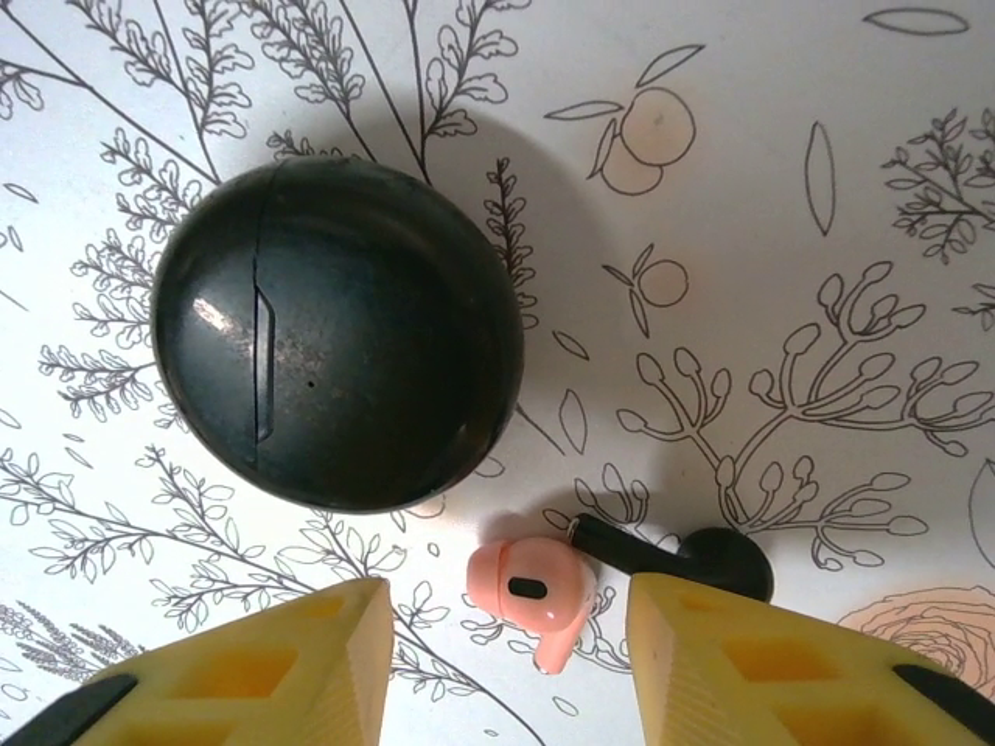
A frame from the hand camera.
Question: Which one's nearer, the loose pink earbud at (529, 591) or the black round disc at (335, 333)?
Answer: the black round disc

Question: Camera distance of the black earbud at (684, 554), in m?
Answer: 0.101 m

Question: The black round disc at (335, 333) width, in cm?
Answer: 4.7 cm

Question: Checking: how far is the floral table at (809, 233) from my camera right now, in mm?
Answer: 79 mm

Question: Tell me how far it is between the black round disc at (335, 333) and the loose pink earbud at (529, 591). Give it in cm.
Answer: 5.4 cm

